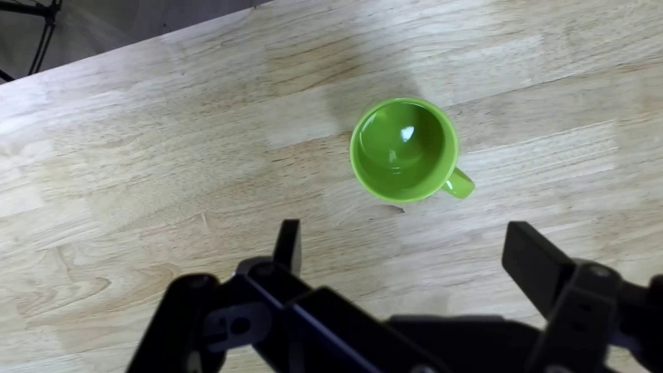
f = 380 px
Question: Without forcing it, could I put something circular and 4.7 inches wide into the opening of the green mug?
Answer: No

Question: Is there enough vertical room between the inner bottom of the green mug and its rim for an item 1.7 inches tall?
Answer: Yes

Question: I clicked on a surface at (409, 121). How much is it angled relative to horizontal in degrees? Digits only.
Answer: 13

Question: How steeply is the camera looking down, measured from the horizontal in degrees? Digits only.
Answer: 72

